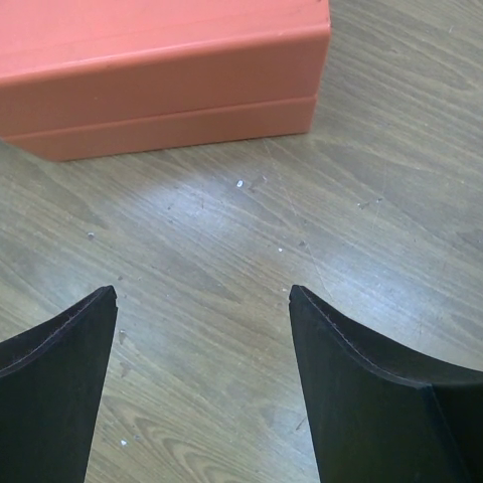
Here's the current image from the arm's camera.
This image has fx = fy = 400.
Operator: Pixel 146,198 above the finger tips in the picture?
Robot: Yes
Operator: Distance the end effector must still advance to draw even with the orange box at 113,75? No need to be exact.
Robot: 123mm
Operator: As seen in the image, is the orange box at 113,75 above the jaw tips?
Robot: Yes
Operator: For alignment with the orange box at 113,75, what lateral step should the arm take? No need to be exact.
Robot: Left: 49mm
